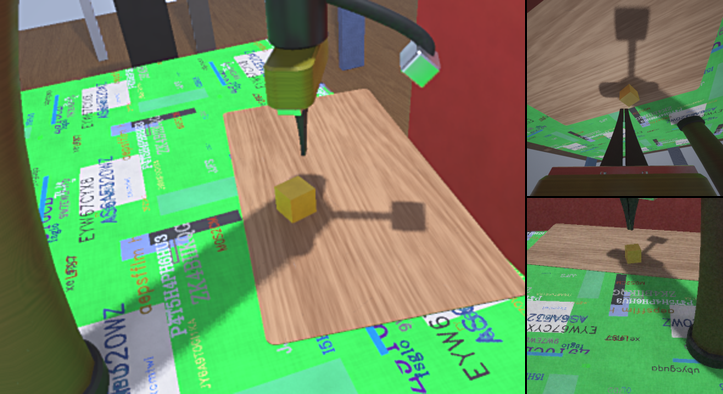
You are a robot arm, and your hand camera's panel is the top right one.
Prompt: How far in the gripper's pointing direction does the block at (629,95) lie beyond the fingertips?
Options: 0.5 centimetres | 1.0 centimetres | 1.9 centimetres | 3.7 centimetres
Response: 3.7 centimetres

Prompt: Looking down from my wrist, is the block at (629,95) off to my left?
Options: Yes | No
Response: No

